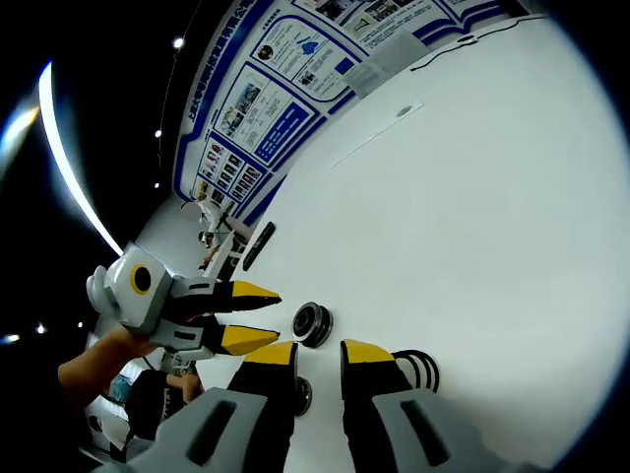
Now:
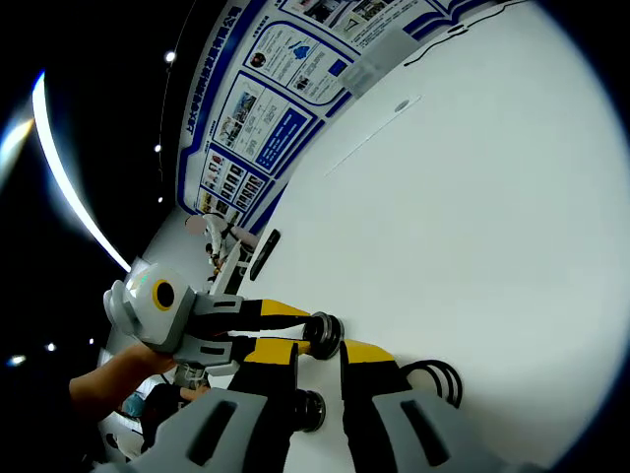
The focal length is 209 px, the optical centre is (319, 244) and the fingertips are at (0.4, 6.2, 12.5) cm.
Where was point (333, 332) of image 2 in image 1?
[322, 322]
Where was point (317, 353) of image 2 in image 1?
[306, 340]
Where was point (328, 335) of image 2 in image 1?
[318, 324]
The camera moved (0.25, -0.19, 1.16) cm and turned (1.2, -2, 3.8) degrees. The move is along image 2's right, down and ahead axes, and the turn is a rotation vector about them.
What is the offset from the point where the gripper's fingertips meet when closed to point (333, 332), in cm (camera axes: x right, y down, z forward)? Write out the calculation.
Match in image 1: (322, 322)
Lens distortion: small
Corrected for the turn = (322, 322) rotated by (-1.2, 2, -3.8) degrees = (335, 327)
Disparity in y = 327 - 332 = -5 px, too small to triangulate
Depth by eye ≈ 16.2 cm
Right of the camera ≈ 1.2 cm
Down from the camera ≈ 7.4 cm
From the fingertips = (right, down, depth) - fingertips = (1.2, 7.4, 16.2) - (0.4, 6.2, 12.5) = (0.8, 1.2, 3.7) cm
Between the fingers? no
